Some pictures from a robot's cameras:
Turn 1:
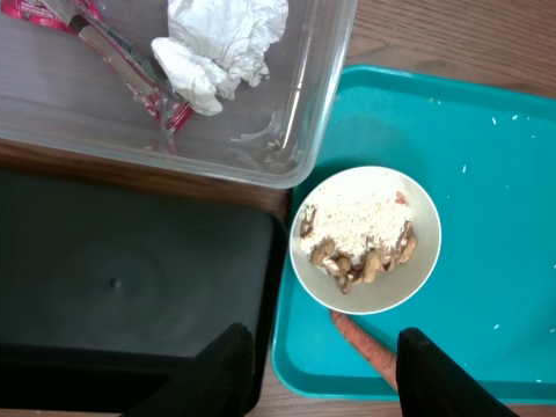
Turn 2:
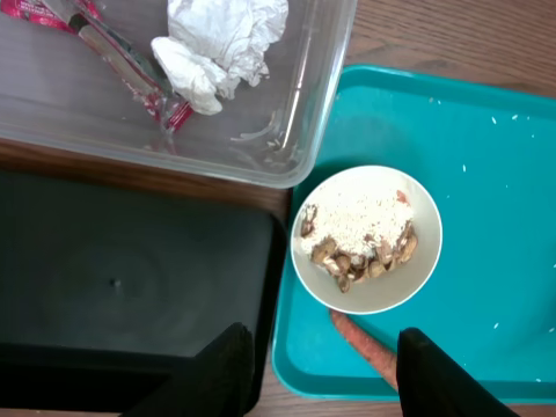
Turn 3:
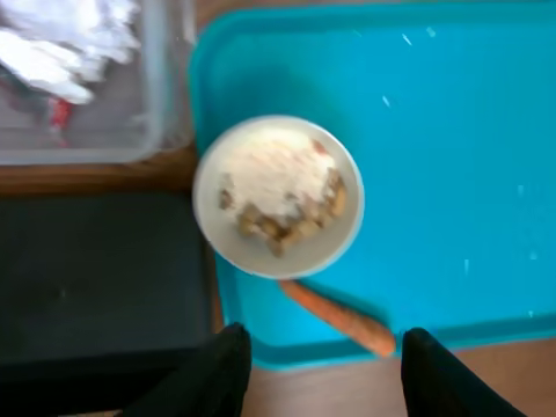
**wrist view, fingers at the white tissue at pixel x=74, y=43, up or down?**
The answer is up.

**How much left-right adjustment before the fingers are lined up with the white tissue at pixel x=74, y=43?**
Should be 0.162 m to the left.

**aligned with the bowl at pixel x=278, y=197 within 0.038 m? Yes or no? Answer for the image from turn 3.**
No

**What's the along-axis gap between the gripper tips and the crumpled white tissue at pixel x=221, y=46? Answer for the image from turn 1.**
Estimated 0.205 m.

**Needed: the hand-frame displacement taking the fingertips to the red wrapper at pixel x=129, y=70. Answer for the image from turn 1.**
It needs 0.118 m to the left, 0.049 m up and 0.166 m forward.

